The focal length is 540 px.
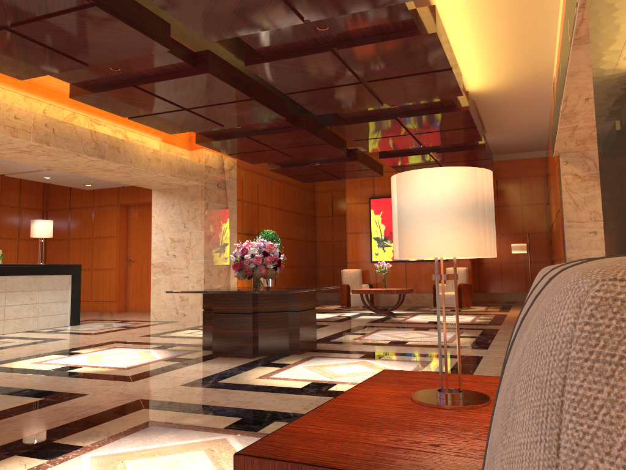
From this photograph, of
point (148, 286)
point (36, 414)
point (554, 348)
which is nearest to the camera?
point (554, 348)

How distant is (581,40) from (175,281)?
887cm

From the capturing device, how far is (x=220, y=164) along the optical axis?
1173cm

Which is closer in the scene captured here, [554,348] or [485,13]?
[554,348]

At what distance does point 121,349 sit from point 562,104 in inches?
238

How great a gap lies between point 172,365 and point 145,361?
459mm

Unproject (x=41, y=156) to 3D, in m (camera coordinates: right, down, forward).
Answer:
(-4.11, -0.85, 8.19)

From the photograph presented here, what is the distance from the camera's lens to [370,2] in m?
4.75

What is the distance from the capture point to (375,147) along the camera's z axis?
10417mm

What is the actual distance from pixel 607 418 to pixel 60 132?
849cm

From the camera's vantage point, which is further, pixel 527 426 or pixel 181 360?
pixel 181 360

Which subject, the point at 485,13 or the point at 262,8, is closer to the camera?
the point at 262,8

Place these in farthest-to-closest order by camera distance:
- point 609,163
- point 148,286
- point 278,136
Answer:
point 148,286, point 278,136, point 609,163

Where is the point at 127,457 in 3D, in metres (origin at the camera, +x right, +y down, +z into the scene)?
(-0.97, 1.28, 2.85)

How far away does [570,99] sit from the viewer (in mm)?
5822

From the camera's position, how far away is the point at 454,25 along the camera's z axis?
7239 mm

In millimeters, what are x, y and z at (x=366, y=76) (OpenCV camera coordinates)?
(649, -1655, 6573)

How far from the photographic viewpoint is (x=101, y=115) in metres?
8.98

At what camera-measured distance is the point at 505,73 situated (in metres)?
9.08

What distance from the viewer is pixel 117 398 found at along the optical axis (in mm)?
4206

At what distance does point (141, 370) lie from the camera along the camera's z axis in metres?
5.38

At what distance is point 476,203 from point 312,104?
20.3ft

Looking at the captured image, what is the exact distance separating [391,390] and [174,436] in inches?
71.6
